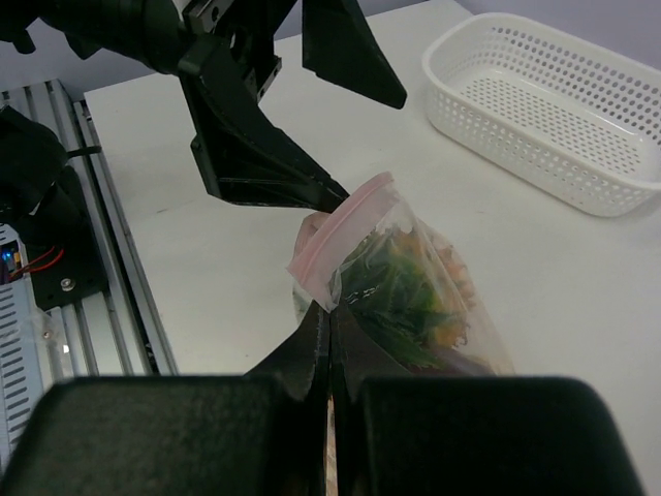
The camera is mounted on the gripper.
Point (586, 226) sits 50 cm from the camera.
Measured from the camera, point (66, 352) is 39 cm away.
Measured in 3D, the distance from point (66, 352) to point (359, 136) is 44 cm.
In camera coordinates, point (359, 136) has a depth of 58 cm.
